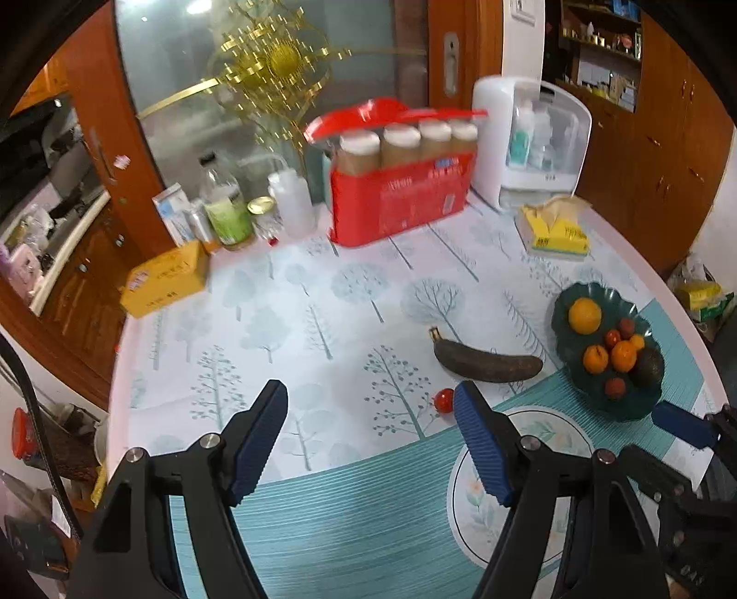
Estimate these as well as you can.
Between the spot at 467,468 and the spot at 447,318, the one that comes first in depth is the spot at 467,468.
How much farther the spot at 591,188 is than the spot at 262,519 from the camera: one hundred twelve centimetres.
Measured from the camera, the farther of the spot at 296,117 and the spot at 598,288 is the spot at 296,117.
